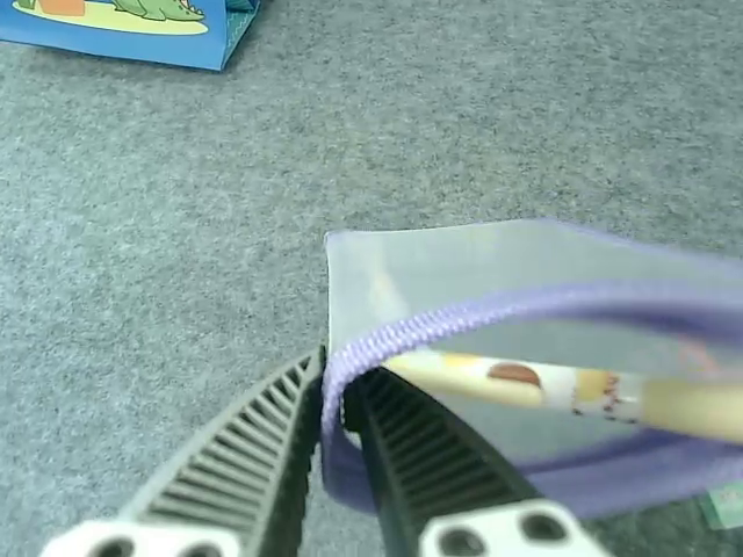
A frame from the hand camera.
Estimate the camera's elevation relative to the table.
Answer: Roughly 27.2 centimetres.
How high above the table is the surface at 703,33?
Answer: Roughly 0.0 centimetres.
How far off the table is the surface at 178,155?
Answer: Roughly 0.0 centimetres.
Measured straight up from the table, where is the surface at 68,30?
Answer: Roughly 2.4 centimetres.
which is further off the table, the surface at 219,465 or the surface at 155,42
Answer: The surface at 219,465.
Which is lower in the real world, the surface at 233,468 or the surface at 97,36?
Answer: The surface at 97,36.
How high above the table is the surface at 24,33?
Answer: Roughly 2.2 centimetres.
